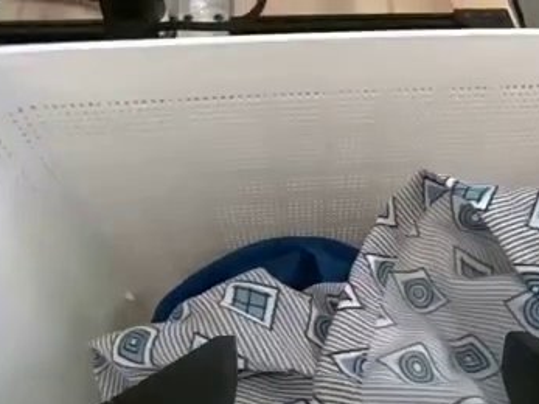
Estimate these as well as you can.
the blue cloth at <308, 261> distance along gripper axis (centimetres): 17.9
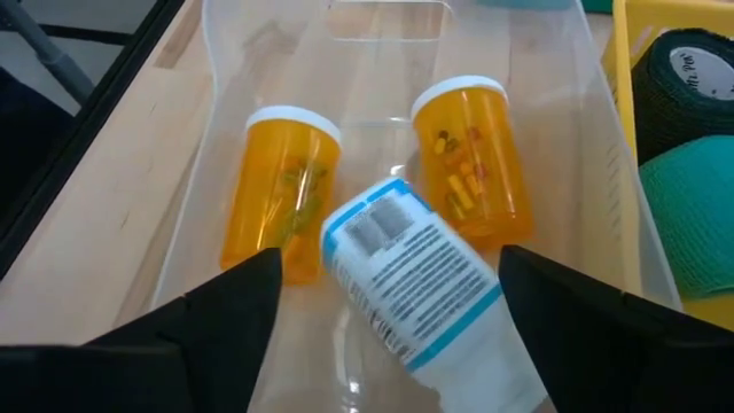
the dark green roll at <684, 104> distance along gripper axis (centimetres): 5.4
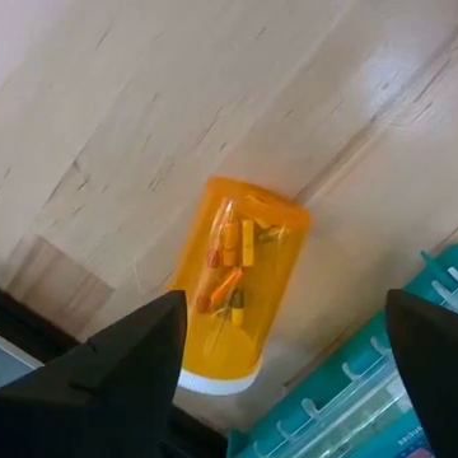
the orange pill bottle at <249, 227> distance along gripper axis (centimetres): 4.8
